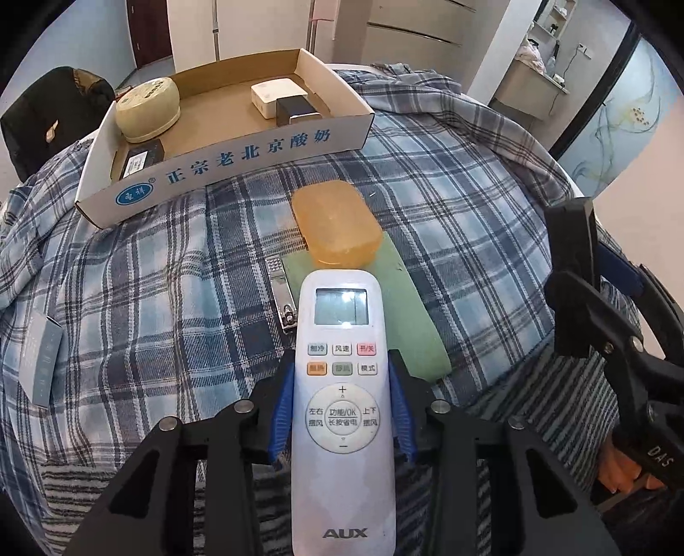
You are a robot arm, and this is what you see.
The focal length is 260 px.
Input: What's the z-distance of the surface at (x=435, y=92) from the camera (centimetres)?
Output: roughly 21.8 centimetres
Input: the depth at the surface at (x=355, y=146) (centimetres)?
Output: roughly 20.0 centimetres
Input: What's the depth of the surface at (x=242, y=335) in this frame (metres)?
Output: roughly 0.133 metres
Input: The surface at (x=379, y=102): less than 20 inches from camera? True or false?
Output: true
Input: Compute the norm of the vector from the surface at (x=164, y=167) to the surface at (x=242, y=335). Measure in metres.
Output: roughly 0.122 metres
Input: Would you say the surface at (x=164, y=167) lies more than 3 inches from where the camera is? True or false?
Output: true
